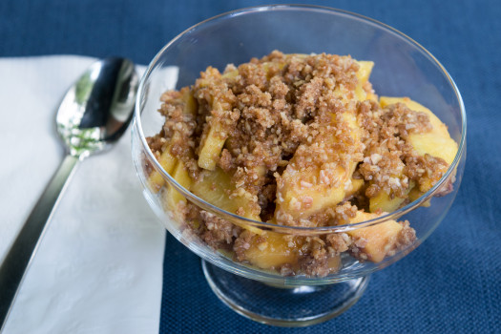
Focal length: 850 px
the cooked fruit chunk located at column 317, row 177 span across - 2.0 cm
Distance (the spoon bowl located at column 97, row 107, the cooked fruit chunk located at column 317, row 177) - 13.4 cm
the dessert in bowl located at column 299, row 155 width across - 10.9 cm
estimated width of the peach crisp - 9.7 cm
